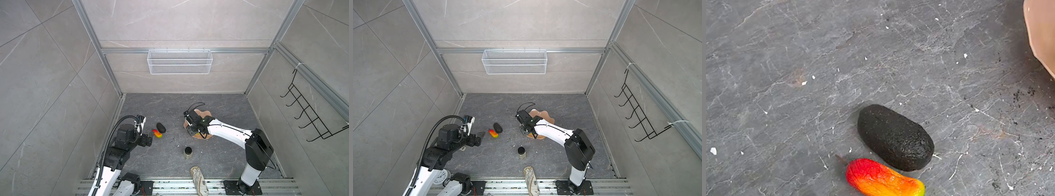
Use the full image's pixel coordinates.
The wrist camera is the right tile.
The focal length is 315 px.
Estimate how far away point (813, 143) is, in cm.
37.0
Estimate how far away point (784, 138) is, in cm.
37.4
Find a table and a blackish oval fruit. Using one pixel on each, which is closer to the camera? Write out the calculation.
Table: at (723, 53), depth: about 43.2 cm
Blackish oval fruit: at (895, 143), depth: about 32.4 cm
Comparison: 32.4 < 43.2
Closer to the camera: blackish oval fruit
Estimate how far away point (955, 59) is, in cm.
41.7
